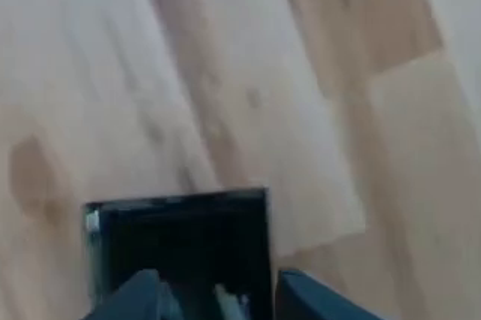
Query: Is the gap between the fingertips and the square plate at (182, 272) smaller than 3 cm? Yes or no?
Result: no
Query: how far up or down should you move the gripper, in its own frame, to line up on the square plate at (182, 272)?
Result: down 2.4 cm
